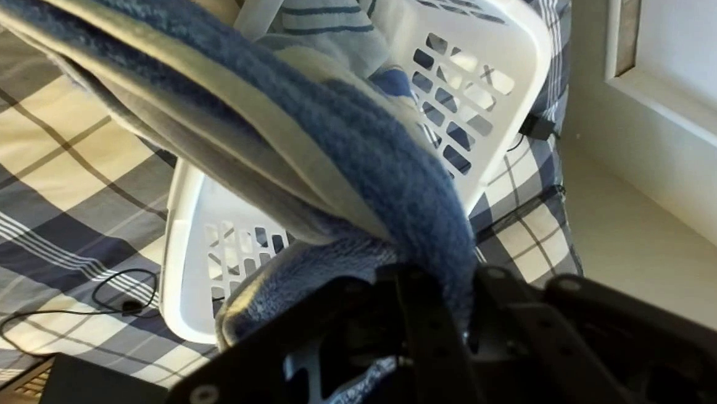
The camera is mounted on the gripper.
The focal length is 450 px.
### Is the dark laptop seen at (102,385) at less than 0.5 m from the camera?
No.

### Give me the direct distance from the basket seen at (530,53) to the spot at (98,293). Answer in metres. Number only.
0.830

### What's the depth of the spot at (710,311) in this frame (metres)? Number only.
1.457

### Which has more distance from the camera: the basket seen at (530,53) or the spot at (58,241)?
spot at (58,241)

### Roughly how far is the spot at (710,311) from the dark laptop seen at (102,385) in the actual scene (metres)? Number only.
1.740

### What is the distance between the camera and the spot at (541,261) (metres)? Number only.
1.231

### Can you see whether the spot at (316,329) or the spot at (443,89) is farther from the camera?
spot at (443,89)

